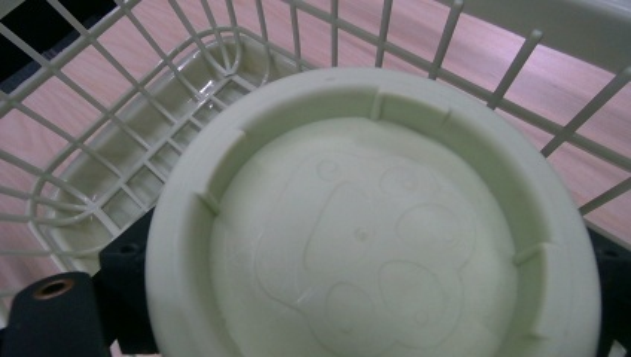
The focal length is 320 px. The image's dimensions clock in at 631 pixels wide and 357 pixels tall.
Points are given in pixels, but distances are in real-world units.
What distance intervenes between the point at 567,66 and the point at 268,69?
23.8 cm

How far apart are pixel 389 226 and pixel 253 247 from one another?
0.032 metres

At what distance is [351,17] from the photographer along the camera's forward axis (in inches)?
12.22

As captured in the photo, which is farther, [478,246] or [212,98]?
[212,98]

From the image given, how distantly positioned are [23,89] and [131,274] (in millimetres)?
184

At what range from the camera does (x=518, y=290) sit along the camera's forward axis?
68 mm

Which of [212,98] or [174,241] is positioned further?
[212,98]

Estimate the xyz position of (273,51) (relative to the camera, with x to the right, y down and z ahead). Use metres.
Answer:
(-0.031, -0.094, 0.239)

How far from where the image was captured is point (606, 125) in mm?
235

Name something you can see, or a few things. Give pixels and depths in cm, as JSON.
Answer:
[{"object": "round pale green plate", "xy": [372, 240], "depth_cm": 7.5}]

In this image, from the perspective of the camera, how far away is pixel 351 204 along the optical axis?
0.079m

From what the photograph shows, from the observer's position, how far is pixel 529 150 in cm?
7.6

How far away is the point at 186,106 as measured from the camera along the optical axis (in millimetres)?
253

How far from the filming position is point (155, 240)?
0.219ft

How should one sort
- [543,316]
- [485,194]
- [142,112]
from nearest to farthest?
[543,316]
[485,194]
[142,112]

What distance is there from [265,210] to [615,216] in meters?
0.248

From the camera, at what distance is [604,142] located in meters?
0.231

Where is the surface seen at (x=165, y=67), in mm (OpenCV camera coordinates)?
(-116, -86, 250)
